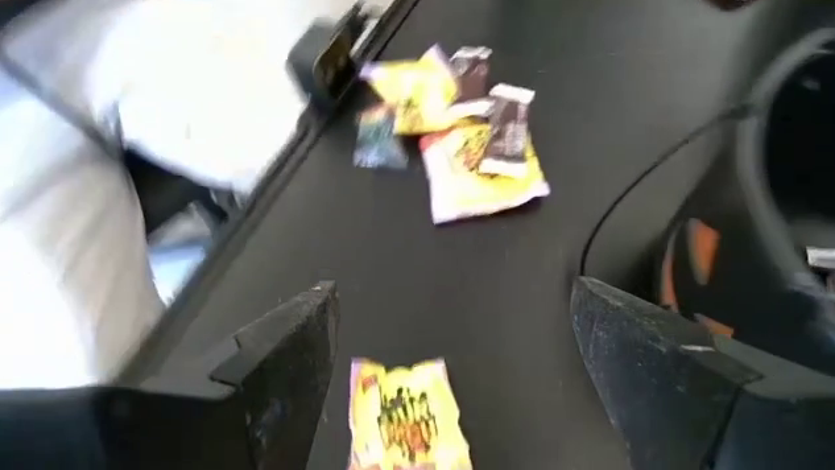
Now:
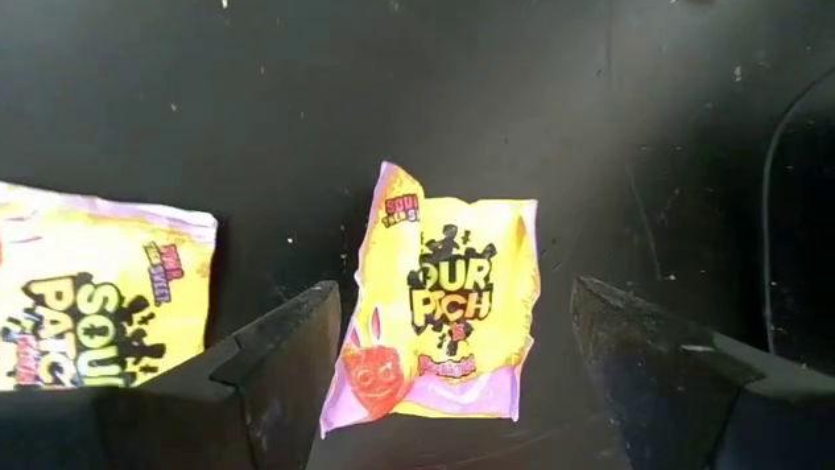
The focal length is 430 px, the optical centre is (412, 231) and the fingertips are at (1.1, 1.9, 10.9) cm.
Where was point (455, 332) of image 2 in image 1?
[414, 446]
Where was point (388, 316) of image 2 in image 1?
[372, 446]
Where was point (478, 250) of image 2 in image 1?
[416, 397]
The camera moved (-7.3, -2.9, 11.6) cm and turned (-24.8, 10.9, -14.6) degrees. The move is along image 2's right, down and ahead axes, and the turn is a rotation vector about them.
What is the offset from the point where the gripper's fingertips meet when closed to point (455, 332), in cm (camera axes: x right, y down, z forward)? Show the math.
Same point in image 1: (414, 446)
Lens distortion: small
Corrected for the turn = (414, 446) rotated by (24.8, -10.9, 14.6) degrees = (307, 232)
Parallax in x = 307 - 455 = -148 px
Pixels from centre = 307 - 412 = -105 px
Depth = (focal length * move right - pixels from centre * move ahead) / parallax = (430 * (-7.3) - (-105) * 11.6) / (-148) = (-3139 - (-1218)) / (-148) = -1921 / (-148) = 13.0 cm
Right of the camera = (x - centre x) * depth / focal length = (455 - 412) * 13.0 / 430 = 1.3 cm
Down from the camera = (y - centre y) * depth / focal length = (332 - 231) * 13.0 / 430 = 3.1 cm
Offset = (right, down, depth) - fingertips = (1.3, 3.1, 13.0) - (1.1, 1.9, 10.9) = (0.2, 1.2, 2.1) cm
Is that point where the fingertips would close? no
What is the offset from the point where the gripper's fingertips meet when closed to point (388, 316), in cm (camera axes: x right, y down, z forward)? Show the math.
Same point in image 1: (372, 446)
Lens distortion: small
Corrected for the turn = (372, 446) rotated by (24.8, -10.9, 14.6) degrees = (268, 224)
Parallax in x = 268 - 388 = -120 px
Pixels from centre = 268 - 412 = -144 px
Depth = (focal length * move right - pixels from centre * move ahead) / parallax = (430 * (-7.3) - (-144) * 11.6) / (-120) = (-3139 - (-1670.4)) / (-120) = -1468.6 / (-120) = 12.2 cm
Right of the camera = (x - centre x) * depth / focal length = (388 - 412) * 12.2 / 430 = -0.7 cm
Down from the camera = (y - centre y) * depth / focal length = (316 - 231) * 12.2 / 430 = 2.4 cm
Offset = (right, down, depth) - fingertips = (-0.7, 2.4, 12.2) - (1.1, 1.9, 10.9) = (-1.8, 0.5, 1.3) cm
Is that point where the fingertips would close? maybe
